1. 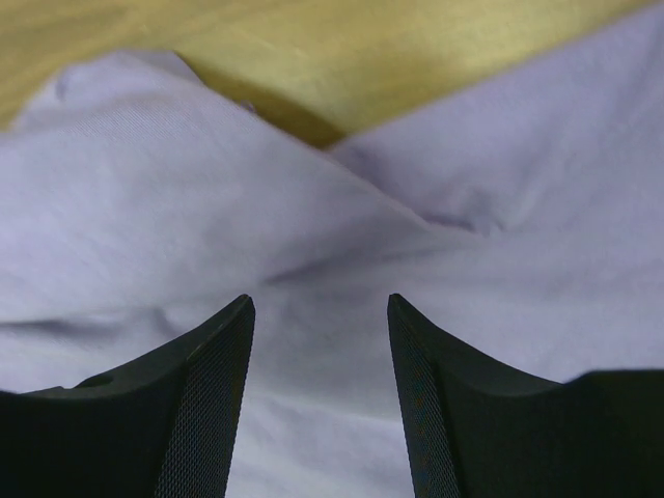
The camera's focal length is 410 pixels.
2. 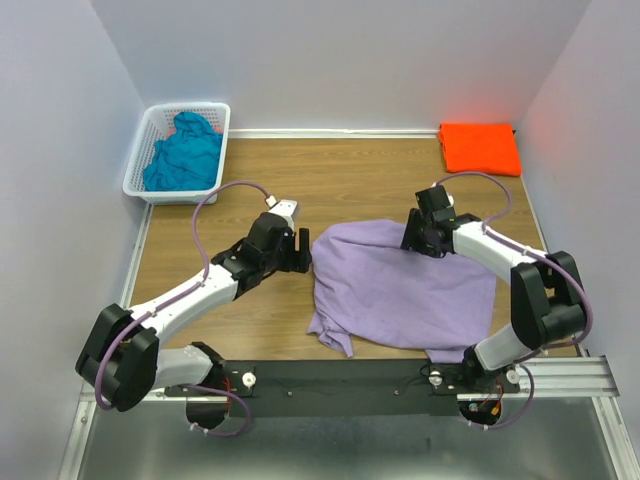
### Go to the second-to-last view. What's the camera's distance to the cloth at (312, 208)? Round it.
0.15 metres

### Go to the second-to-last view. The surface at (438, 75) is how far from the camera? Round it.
0.15 metres

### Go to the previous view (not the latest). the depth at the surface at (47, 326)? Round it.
0.17 metres

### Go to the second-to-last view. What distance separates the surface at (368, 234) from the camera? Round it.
0.16 metres

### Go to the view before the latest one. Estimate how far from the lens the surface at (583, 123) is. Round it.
0.14 metres

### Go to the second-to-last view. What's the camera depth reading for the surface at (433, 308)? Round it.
0.18 metres

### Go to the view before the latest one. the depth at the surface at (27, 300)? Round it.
0.16 metres

